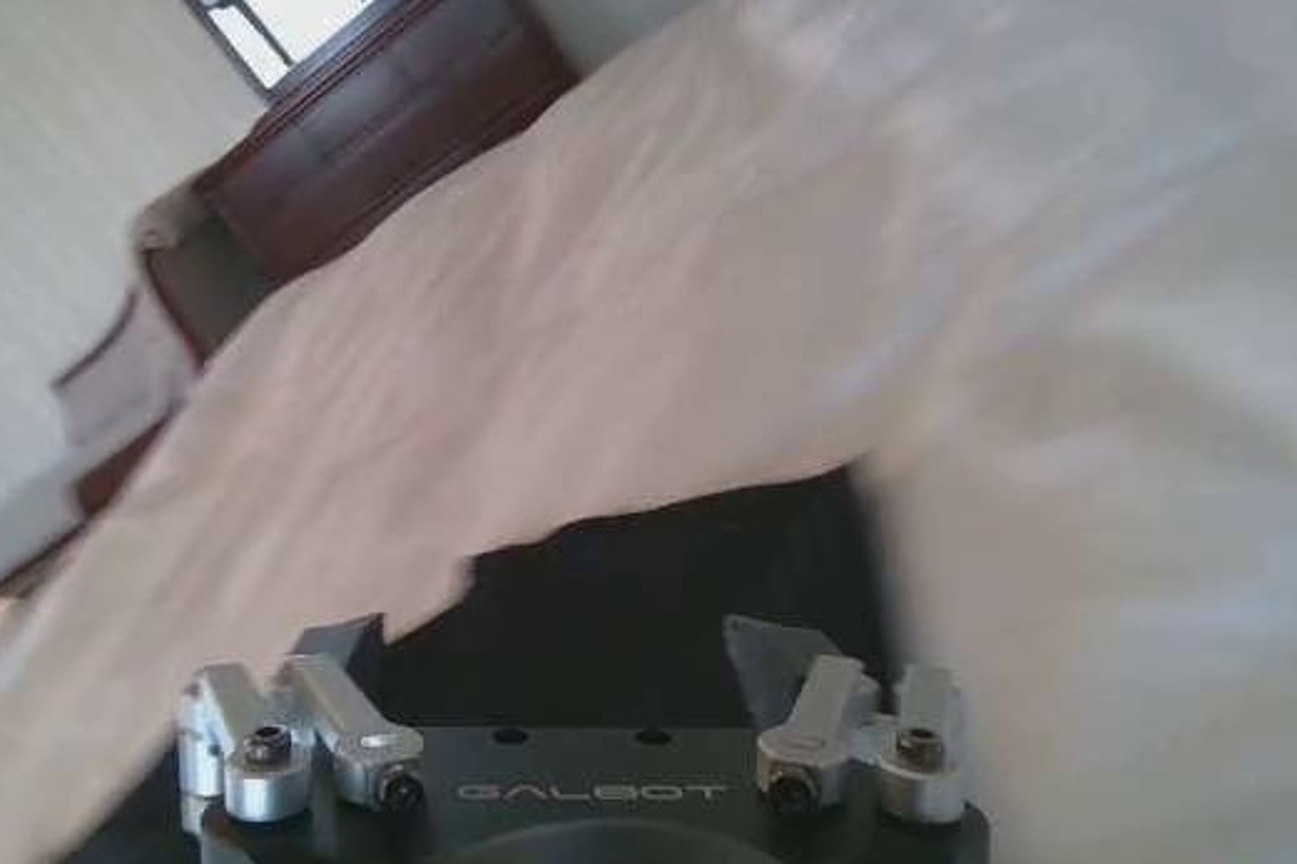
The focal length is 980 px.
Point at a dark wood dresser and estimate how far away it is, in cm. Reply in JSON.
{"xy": [459, 65], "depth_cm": 282.9}
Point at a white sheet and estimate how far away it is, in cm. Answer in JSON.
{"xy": [947, 207], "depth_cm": 46.0}
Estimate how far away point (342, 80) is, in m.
2.860
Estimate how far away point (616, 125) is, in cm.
99.8
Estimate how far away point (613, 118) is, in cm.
104.2
